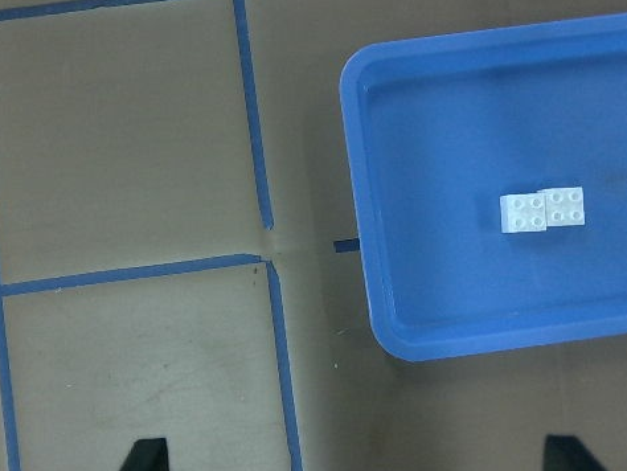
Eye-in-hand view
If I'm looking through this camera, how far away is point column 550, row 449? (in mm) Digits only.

142

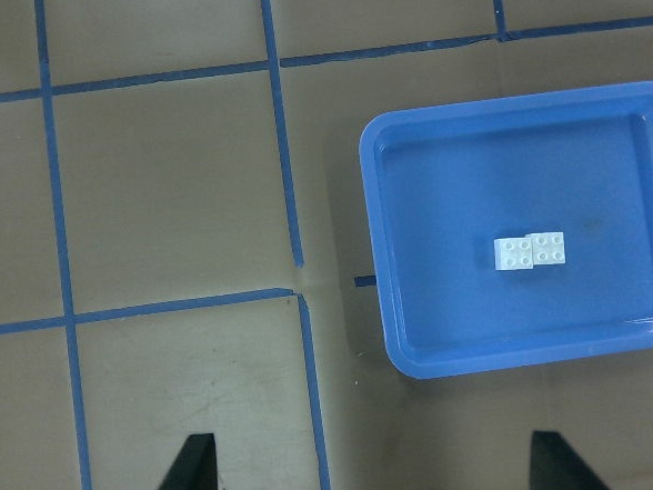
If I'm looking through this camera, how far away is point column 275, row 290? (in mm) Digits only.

533

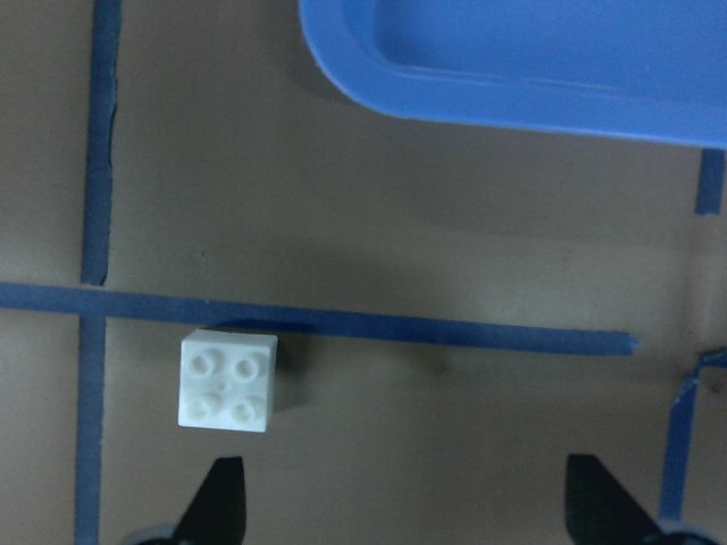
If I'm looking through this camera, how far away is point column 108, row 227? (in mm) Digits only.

192

